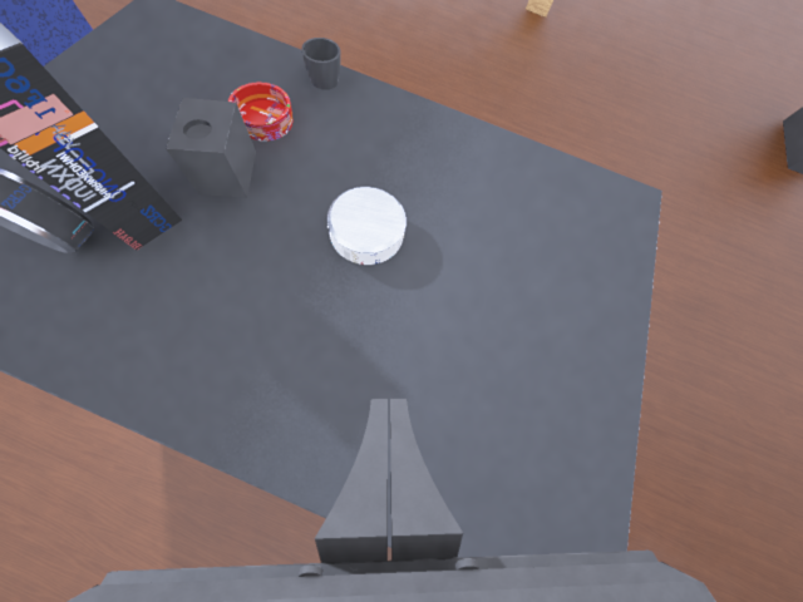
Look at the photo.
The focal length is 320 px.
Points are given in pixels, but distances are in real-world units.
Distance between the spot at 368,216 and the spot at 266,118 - 21.5 cm
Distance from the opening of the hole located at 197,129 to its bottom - 0.6 cm
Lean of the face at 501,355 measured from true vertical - 90°
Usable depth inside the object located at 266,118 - 2.1 cm
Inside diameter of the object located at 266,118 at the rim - 6.6 cm
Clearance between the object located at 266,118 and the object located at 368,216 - 13.6 cm
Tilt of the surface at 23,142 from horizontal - 90°
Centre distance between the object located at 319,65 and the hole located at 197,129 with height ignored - 21.1 cm
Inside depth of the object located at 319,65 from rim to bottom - 3.6 cm
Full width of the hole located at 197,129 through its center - 2.7 cm
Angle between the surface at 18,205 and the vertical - 48°
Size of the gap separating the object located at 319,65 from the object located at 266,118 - 5.2 cm
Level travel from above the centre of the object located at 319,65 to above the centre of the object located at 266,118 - 11.3 cm
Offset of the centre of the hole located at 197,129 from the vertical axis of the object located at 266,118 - 10.2 cm
